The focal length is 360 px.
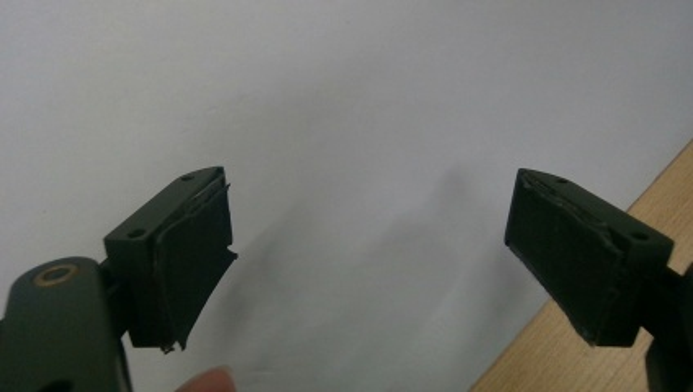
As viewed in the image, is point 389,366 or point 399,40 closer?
point 389,366

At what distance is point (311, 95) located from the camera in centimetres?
14.6

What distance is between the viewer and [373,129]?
0.140m

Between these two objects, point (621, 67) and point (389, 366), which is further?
point (621, 67)

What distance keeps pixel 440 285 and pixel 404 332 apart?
0.065 feet

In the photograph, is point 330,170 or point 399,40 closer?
point 330,170

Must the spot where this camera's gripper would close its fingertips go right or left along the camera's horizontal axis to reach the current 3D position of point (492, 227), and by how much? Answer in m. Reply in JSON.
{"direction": "right", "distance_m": 0.048}

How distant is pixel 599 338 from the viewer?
0.237ft

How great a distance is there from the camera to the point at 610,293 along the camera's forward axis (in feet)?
0.224

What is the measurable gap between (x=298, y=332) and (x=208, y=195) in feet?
0.182

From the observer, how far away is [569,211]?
0.078m

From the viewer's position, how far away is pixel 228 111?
0.143 m

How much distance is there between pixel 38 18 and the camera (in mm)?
160

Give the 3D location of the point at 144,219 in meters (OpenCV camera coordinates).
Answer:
(-0.041, 0.005, 0.071)

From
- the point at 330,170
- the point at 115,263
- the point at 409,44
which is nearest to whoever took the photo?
the point at 115,263

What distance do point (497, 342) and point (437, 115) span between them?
0.282ft

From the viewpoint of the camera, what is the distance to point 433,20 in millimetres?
161

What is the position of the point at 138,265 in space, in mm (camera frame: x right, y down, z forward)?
(-39, 13, 65)

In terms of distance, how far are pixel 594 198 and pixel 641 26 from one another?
0.138 meters

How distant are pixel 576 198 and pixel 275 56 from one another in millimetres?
126

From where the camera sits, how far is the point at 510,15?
16.2cm

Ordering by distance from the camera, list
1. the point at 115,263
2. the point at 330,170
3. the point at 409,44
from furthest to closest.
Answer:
the point at 409,44
the point at 330,170
the point at 115,263

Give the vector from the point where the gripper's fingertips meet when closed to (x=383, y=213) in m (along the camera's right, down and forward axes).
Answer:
(0.008, 0.011, 0.020)

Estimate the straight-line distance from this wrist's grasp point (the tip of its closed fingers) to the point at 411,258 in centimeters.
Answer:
3.5

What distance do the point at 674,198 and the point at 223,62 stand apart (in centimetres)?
18.7

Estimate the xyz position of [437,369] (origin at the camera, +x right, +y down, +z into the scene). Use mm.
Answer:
(28, 55, 111)

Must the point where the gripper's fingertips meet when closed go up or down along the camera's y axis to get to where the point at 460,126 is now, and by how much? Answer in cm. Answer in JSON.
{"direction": "up", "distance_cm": 2.3}
